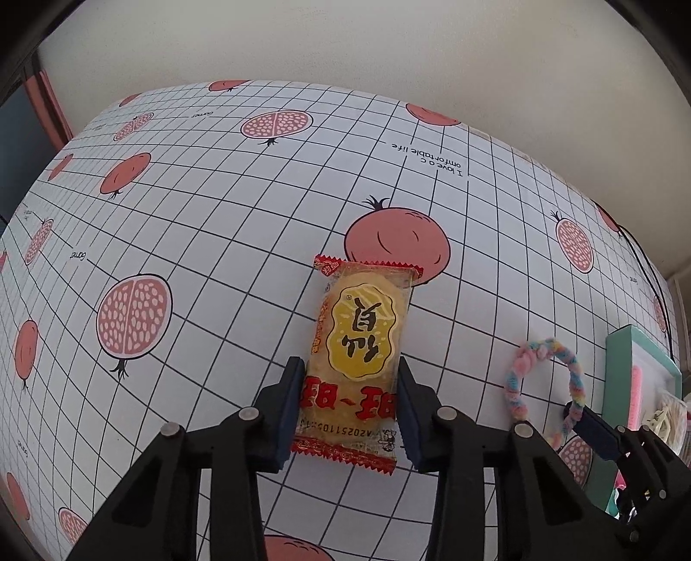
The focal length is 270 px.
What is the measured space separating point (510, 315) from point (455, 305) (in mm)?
44

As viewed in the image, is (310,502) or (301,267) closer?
(310,502)

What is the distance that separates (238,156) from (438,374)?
231mm

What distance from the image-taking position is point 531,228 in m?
0.184

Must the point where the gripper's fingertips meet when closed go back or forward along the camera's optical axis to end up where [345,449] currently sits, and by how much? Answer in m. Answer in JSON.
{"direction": "back", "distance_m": 0.040}

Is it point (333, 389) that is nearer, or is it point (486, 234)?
point (333, 389)

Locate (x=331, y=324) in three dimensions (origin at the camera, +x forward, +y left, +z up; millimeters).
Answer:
(111, 6, -14)

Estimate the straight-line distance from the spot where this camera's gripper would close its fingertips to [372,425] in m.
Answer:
0.041

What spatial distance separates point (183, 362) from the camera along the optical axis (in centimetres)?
12.7

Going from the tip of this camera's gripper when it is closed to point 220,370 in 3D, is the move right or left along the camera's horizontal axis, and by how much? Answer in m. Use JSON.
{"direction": "left", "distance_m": 0.066}

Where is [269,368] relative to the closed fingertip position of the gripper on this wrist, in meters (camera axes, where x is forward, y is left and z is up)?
(0.001, 0.039, -0.005)

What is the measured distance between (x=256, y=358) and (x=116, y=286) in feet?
0.419

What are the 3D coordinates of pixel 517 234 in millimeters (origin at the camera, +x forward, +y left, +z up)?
(179, -140, 46)

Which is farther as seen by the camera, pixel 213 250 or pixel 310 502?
pixel 213 250

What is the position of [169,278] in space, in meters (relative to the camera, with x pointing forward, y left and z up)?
(0.148, 0.115, 0.009)

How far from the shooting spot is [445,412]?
0.073 m

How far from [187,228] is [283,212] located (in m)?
0.073

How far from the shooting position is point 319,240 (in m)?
0.165

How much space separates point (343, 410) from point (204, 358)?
85 millimetres

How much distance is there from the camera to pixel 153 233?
163 mm

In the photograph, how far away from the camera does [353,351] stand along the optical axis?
10.6 cm

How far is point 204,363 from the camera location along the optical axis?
128 millimetres

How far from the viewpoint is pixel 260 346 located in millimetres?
137

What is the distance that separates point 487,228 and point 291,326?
15.7cm

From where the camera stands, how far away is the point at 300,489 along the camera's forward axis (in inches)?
4.16
